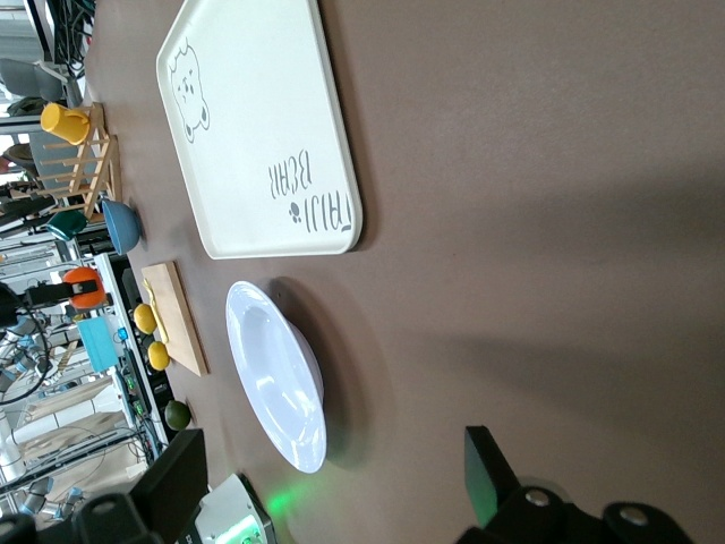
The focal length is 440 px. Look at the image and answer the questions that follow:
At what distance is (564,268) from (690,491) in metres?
0.107

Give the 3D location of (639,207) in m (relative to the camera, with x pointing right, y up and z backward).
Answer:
(0.108, 0.026, -0.172)

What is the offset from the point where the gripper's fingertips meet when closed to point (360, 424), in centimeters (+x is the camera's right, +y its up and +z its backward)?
(0.7, -8.2, -24.8)

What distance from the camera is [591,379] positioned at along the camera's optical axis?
0.683 ft

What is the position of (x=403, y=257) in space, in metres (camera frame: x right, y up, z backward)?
(0.026, 0.011, -0.296)

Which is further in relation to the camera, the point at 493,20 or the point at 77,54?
the point at 77,54

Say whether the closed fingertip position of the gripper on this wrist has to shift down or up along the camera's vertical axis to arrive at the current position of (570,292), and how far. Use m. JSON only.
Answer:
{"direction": "up", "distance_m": 0.051}

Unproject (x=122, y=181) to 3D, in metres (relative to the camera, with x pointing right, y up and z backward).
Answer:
(-0.596, 0.226, -1.070)

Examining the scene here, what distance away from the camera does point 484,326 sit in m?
0.255

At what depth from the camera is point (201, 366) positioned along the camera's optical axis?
88.0 cm

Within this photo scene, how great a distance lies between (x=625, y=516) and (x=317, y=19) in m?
0.306

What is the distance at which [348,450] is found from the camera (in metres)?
0.448

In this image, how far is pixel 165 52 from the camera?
53.2cm

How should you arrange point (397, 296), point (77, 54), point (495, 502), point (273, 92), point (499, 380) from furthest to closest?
point (77, 54) > point (273, 92) > point (397, 296) > point (499, 380) > point (495, 502)

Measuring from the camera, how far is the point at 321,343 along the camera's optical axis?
43.3cm

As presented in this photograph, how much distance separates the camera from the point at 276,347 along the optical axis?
1.681 ft

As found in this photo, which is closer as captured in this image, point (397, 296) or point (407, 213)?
point (407, 213)

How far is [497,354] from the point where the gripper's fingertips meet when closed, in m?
0.125

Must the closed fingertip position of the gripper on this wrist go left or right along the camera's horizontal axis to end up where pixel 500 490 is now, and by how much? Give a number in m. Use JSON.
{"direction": "right", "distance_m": 0.046}

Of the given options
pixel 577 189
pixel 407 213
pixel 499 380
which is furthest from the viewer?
pixel 407 213

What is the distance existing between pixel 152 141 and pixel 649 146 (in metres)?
0.762

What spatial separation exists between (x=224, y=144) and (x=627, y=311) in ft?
1.401

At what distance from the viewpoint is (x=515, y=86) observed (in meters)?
0.199

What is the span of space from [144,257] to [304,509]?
0.779 meters

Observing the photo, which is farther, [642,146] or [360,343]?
[360,343]

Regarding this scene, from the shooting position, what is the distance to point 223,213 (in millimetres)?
539

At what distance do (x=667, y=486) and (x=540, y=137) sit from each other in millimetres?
165
